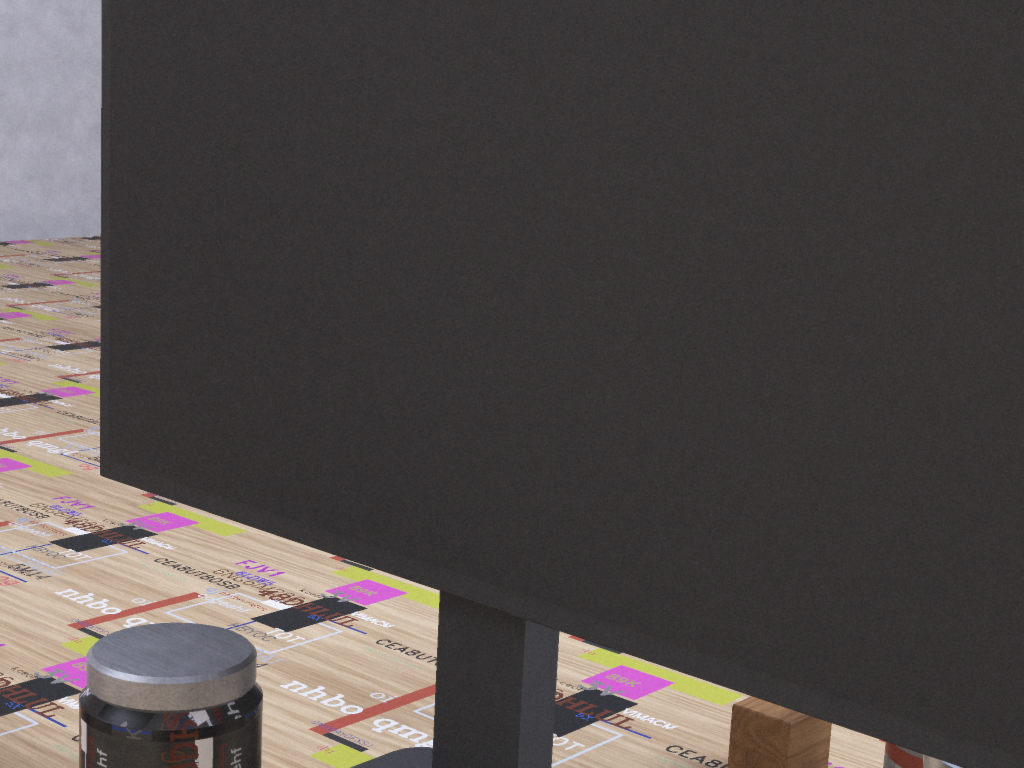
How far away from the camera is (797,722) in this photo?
2.953 feet

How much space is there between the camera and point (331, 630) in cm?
114.3

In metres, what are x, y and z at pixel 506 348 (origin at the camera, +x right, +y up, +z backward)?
(-0.002, 0.016, -0.752)

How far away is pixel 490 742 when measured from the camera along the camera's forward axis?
80.0 cm

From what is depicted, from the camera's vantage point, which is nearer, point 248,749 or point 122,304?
point 248,749

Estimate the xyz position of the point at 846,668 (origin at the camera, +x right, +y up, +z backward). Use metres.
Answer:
(0.129, -0.110, -0.653)

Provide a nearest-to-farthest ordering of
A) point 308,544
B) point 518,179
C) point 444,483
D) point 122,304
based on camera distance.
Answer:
point 518,179
point 444,483
point 308,544
point 122,304

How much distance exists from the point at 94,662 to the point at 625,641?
221 millimetres

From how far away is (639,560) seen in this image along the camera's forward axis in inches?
28.16

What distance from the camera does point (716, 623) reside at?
0.69 meters

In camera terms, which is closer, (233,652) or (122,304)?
(233,652)

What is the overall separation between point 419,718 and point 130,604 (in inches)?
10.90

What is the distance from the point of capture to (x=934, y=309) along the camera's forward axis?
0.61 metres

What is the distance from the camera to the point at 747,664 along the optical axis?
68.4 cm

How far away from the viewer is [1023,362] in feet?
1.94

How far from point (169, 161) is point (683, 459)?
35.8 centimetres

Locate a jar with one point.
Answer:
[171,699]

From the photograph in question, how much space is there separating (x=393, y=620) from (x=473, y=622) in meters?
0.38
